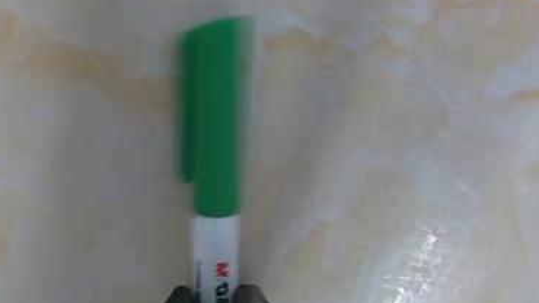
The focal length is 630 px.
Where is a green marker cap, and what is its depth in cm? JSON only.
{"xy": [216, 61], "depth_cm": 13.4}
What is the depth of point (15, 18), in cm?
13.3
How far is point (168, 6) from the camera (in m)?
0.134
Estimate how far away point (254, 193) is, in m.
0.145
